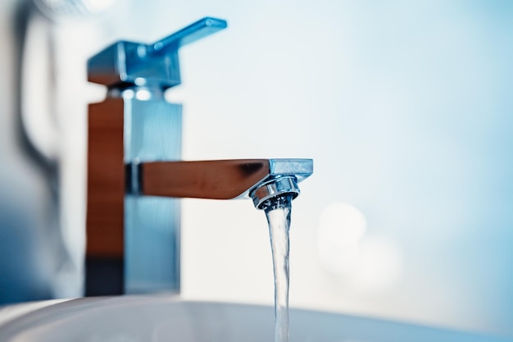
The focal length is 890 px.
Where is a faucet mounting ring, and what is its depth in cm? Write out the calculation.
Pixel: (274, 189)
Opposite edges: (251, 198), (297, 181)
Size in the image = √((297 − 251)² + (198 − 181)²) = 49 px
Actual size ≈ 2.5 cm
Distance = focal length × actual size / size in the image = 890 × 2.5 / 49 = 45.4 cm
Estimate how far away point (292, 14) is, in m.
0.636
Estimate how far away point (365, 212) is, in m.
0.622
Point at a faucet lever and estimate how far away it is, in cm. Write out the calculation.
Pixel: (148, 58)
Opposite edges: (89, 79), (225, 27)
Size in the image = √((225 − 89)² + (79 − 27)²) = 146 px
Actual size ≈ 9.0 cm
Distance = focal length × actual size / size in the image = 890 × 9.0 / 146 = 54.9 cm
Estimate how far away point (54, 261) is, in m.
0.581
